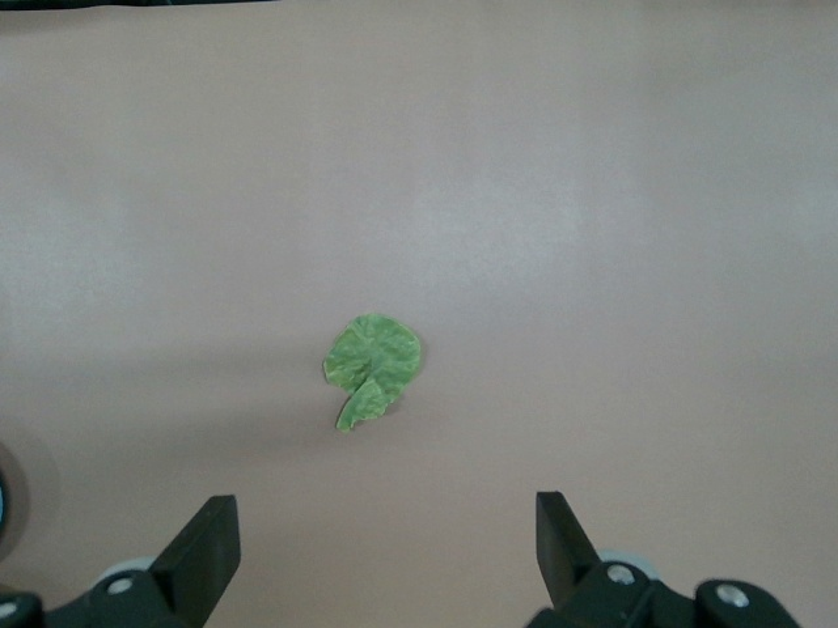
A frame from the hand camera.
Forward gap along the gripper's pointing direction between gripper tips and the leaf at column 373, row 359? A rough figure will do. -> 44 centimetres
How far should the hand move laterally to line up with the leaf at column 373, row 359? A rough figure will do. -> left: 4 centimetres
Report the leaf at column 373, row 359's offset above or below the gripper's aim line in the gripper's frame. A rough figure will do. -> down: 4 centimetres
